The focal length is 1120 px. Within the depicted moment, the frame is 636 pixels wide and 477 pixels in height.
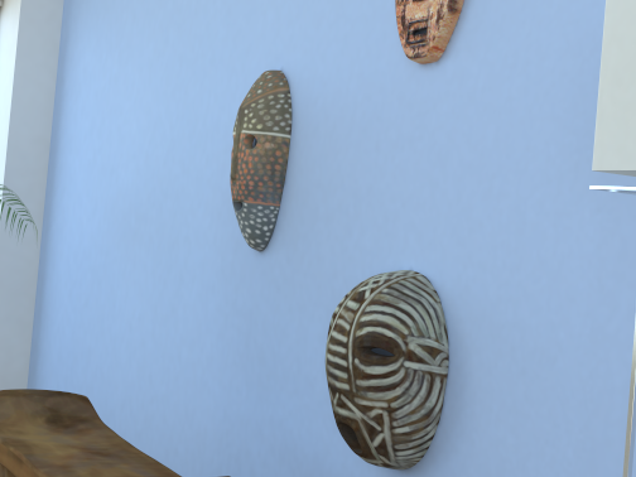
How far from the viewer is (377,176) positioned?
2795 millimetres

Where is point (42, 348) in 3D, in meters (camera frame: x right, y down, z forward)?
(-1.25, 0.50, 5.11)

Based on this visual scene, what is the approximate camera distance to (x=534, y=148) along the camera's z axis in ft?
7.52

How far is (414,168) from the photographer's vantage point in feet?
8.72

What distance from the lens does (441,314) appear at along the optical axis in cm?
251

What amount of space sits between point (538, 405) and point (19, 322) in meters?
3.52

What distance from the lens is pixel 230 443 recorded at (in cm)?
340

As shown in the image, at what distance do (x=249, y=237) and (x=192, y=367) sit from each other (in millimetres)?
618

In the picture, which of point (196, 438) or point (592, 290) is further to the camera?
point (196, 438)

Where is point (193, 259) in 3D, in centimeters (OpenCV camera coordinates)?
(-41, 7, 373)

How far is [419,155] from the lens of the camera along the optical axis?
8.67ft

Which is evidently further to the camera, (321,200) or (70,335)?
(70,335)

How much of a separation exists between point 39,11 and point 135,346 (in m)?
1.92

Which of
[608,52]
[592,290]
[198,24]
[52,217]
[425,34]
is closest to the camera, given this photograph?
[608,52]

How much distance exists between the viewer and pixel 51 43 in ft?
17.2

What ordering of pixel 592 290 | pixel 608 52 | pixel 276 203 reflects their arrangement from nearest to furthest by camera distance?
pixel 608 52 < pixel 592 290 < pixel 276 203

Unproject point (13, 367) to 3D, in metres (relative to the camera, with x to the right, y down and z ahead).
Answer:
(-1.42, 0.60, 5.24)

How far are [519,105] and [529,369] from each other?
55cm

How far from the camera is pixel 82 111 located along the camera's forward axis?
16.0 ft

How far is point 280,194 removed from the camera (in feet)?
10.6

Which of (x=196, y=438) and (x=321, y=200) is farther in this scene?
(x=196, y=438)

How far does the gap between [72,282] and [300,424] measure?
2.07 metres

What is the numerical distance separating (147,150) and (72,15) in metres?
1.27
